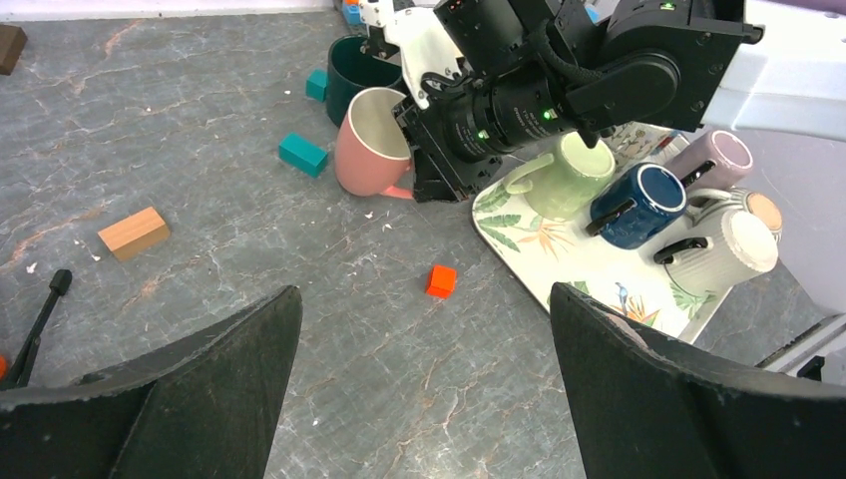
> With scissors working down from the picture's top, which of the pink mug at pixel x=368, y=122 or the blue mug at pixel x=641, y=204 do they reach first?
The pink mug
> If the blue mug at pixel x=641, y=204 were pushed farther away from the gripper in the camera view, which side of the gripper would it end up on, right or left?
Right
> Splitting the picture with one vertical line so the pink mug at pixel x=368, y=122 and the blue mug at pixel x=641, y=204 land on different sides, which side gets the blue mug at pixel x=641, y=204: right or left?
Right
